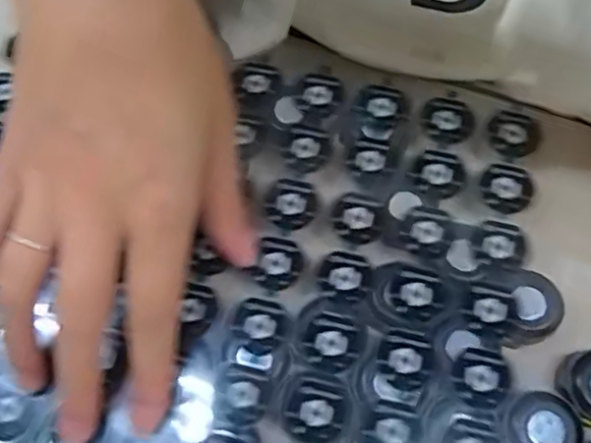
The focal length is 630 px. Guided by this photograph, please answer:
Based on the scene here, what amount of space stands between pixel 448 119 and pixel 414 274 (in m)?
0.075

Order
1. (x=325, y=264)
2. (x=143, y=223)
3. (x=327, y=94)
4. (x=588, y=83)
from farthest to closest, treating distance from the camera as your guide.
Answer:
(x=327, y=94) → (x=325, y=264) → (x=588, y=83) → (x=143, y=223)

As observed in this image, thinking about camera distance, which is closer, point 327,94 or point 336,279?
point 336,279

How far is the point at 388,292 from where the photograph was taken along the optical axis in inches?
10.07

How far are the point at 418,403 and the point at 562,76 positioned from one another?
0.428 ft

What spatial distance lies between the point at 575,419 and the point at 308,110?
0.546ft

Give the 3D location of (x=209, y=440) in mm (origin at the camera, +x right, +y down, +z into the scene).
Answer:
(-32, 83, 234)

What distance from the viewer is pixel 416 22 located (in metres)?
0.275

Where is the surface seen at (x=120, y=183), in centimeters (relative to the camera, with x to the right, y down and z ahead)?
(-5.6, -1.2, 20.1)

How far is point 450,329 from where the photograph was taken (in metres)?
0.252

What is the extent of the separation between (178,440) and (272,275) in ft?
0.244

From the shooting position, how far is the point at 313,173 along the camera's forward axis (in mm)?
277

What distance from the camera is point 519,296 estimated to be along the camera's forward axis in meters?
0.258

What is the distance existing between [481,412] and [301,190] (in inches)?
4.47

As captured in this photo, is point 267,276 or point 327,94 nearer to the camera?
point 267,276

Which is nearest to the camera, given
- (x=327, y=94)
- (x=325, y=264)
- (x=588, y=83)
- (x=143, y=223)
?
(x=143, y=223)

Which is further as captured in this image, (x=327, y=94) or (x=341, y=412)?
(x=327, y=94)

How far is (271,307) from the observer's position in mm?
253

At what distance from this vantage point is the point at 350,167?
27.8 cm

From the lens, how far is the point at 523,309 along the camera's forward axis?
255mm

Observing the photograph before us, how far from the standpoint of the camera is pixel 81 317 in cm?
21.5

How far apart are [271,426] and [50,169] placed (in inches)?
4.85

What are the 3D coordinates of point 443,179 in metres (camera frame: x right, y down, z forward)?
(0.063, -0.018, 0.276)
